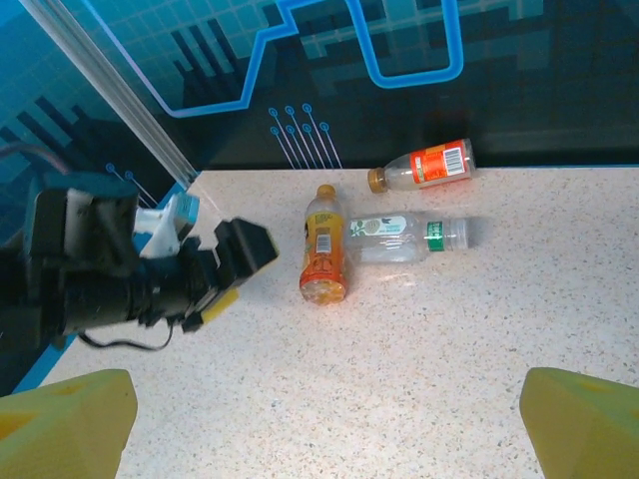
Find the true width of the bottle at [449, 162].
5.5 centimetres.
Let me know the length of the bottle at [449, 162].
15.6 centimetres.
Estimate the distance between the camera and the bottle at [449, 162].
55.3 centimetres.
